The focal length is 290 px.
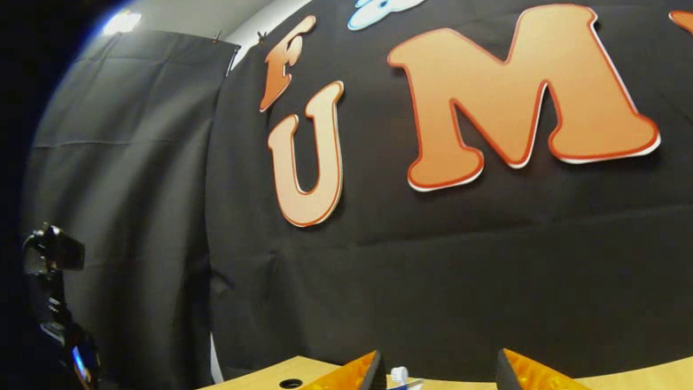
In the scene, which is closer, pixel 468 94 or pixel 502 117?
pixel 502 117

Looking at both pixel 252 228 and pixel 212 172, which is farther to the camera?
pixel 212 172

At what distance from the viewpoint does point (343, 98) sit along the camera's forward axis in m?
0.537

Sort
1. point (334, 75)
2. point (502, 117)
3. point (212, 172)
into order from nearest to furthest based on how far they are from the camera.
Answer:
point (502, 117) < point (334, 75) < point (212, 172)

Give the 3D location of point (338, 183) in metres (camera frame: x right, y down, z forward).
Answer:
(-0.016, -0.023, 0.529)

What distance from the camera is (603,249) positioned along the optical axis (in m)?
0.225

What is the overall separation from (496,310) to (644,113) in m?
0.368

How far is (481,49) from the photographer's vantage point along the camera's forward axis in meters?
0.342

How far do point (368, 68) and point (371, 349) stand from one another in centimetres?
61.2

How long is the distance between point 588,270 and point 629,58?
13.38 inches

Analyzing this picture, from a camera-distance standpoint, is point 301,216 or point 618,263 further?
point 301,216

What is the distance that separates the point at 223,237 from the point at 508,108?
0.800m

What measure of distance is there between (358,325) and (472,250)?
29.3 cm

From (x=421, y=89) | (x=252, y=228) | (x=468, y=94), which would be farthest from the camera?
(x=252, y=228)

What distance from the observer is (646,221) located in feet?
0.610

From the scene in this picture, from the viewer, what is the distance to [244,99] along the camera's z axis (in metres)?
0.894

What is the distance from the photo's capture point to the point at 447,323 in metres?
0.368

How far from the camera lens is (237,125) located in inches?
34.51

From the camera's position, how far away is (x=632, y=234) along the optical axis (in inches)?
7.81

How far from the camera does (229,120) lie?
89.6cm

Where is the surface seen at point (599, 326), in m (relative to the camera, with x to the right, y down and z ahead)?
(0.307, 0.185, 0.213)

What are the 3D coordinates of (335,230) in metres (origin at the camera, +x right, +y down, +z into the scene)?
(-0.022, 0.075, 0.534)

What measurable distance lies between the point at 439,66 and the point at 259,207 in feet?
1.953
